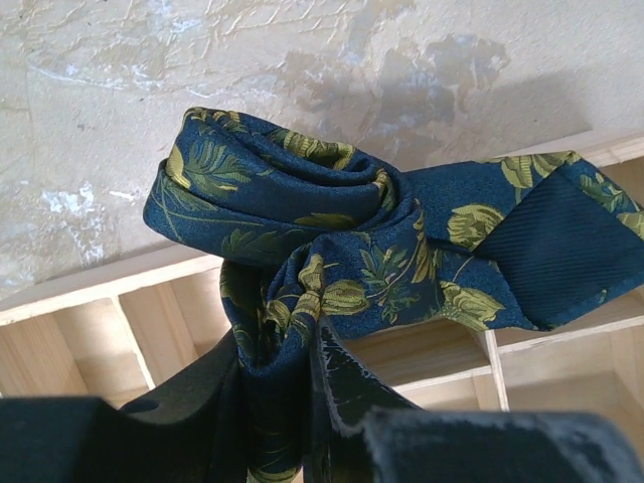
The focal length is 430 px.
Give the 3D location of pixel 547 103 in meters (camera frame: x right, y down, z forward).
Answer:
(0.107, -0.066, 0.208)

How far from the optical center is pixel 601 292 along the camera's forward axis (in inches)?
5.93

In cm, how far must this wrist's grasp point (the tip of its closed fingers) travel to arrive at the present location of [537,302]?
9.0

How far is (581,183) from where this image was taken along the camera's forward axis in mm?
144

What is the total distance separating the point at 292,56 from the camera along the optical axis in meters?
0.207

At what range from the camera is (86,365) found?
25.2 centimetres

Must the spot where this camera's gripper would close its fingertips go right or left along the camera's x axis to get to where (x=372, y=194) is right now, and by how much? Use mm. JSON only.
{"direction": "right", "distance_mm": 27}

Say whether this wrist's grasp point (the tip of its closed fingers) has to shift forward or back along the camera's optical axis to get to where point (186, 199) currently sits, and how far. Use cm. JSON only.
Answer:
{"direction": "back", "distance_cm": 2.6}

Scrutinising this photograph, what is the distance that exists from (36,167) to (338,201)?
0.187 meters

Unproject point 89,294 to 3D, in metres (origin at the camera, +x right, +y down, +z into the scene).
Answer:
(-0.101, 0.023, 0.183)

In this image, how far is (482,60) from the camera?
20.5 centimetres

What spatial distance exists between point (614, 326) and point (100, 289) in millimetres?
224

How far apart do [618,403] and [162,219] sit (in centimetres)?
26.3

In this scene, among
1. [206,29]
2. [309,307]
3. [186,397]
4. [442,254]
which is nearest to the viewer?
[186,397]

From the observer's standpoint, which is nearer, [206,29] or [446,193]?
[446,193]

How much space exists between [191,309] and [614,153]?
21.0 cm

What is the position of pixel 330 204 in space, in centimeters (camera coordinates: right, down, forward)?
(0.2, -1.1, 12.5)

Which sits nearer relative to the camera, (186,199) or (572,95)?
(186,199)

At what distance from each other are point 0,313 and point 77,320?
0.195 feet

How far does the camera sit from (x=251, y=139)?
0.414 feet

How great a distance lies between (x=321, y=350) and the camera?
0.104m

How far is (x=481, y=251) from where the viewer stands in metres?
0.155

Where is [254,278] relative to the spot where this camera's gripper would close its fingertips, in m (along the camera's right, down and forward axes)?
(-0.009, -0.015, -0.014)

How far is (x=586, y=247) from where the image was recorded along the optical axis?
14.9cm

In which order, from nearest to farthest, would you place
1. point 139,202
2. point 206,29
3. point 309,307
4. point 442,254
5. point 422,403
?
point 309,307
point 442,254
point 206,29
point 139,202
point 422,403

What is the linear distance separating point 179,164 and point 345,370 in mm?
73

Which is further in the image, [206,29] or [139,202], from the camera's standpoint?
[139,202]
